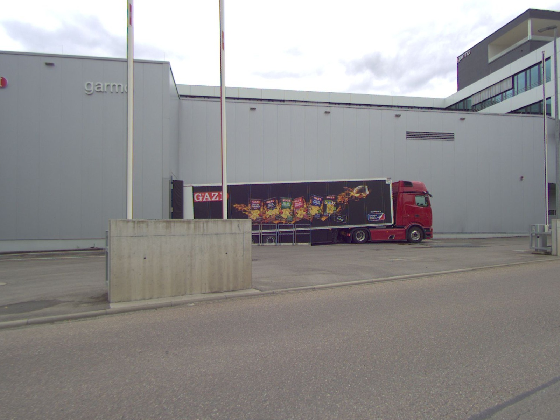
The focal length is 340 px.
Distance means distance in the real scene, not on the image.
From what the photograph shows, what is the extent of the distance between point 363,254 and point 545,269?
5.49 m

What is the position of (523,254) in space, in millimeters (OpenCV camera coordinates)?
(9062, 1616, 13209)

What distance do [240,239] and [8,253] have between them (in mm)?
13558

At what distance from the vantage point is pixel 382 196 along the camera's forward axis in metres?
22.0

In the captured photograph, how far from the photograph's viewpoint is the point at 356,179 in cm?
2164

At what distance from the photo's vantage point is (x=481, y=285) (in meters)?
7.67

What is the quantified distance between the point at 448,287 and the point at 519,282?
1993mm

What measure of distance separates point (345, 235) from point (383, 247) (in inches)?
198

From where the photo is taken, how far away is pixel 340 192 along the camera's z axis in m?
21.4

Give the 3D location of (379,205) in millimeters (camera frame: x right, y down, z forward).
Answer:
(6237, -273, 21864)

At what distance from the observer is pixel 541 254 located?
13161 millimetres

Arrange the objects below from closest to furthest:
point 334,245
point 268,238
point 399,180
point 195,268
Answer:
point 195,268, point 334,245, point 268,238, point 399,180

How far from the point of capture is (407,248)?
1627 cm

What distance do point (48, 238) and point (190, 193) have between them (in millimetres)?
7418

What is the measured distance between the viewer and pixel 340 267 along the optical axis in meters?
9.73

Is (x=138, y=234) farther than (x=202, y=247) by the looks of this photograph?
No

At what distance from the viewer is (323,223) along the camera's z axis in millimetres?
21183

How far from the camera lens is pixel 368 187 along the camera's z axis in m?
21.8

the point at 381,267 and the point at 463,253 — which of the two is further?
the point at 463,253

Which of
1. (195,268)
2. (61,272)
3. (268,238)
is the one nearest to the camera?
(195,268)

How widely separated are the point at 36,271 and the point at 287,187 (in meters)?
14.0

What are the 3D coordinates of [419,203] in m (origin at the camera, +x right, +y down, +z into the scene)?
(9.10, -0.43, 22.85)
